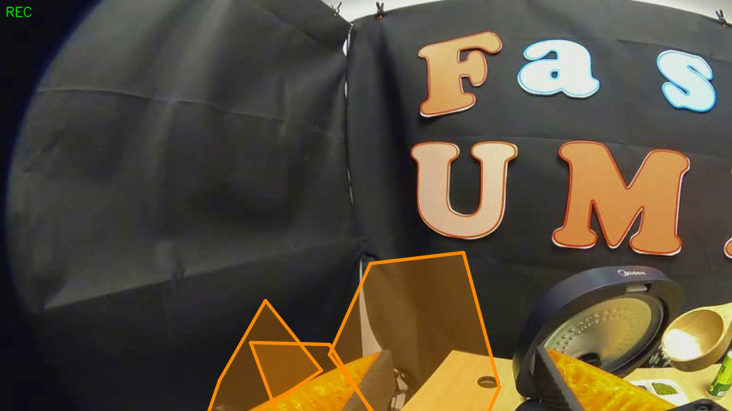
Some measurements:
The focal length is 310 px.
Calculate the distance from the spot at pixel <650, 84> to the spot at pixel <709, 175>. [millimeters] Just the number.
346

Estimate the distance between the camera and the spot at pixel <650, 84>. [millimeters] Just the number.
511

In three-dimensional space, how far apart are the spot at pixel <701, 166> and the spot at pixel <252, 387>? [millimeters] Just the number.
1392

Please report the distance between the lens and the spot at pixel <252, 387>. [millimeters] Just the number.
639

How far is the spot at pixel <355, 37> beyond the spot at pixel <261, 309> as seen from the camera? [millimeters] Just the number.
383

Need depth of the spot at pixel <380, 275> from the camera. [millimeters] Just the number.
1051

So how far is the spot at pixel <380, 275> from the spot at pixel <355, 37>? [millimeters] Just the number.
1065

